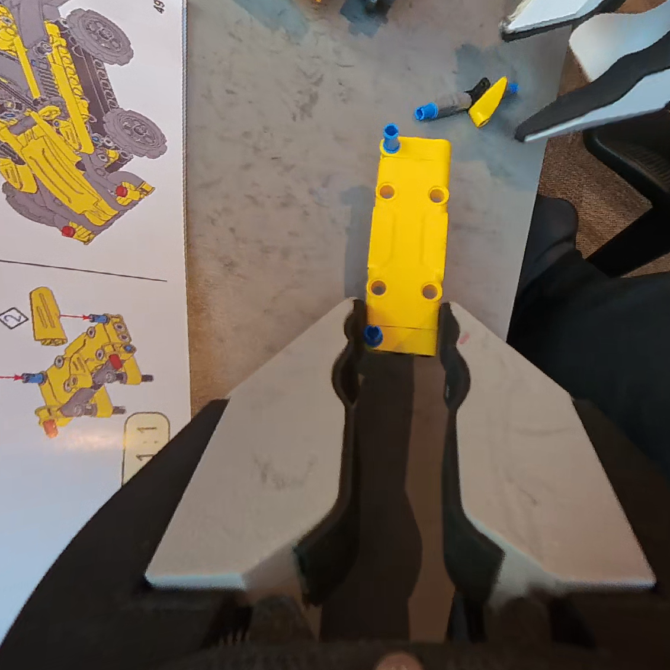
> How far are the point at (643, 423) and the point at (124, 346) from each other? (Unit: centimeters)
21.4 centimeters.
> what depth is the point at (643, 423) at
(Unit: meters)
0.204 meters.
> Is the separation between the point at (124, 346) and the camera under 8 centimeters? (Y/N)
N.
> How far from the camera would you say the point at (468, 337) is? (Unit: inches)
4.3 inches.
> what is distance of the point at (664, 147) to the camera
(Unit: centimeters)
36.3 centimeters.
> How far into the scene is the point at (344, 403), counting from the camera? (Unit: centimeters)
10.4 centimeters.
